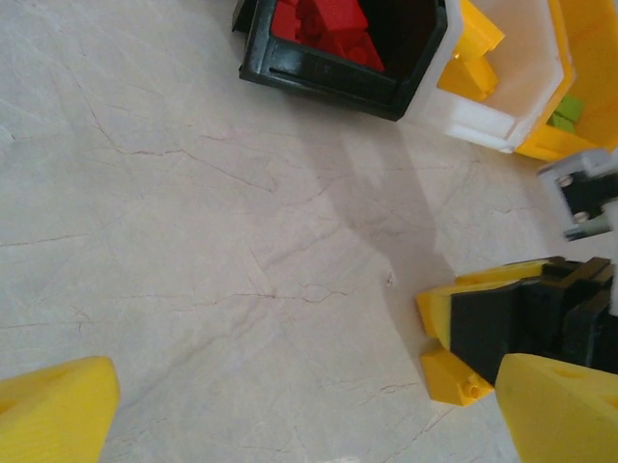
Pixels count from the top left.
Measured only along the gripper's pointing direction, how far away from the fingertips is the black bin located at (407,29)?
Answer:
228 mm.
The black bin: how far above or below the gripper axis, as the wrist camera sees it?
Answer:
85 mm up.
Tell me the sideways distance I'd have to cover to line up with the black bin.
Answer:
72 mm right.
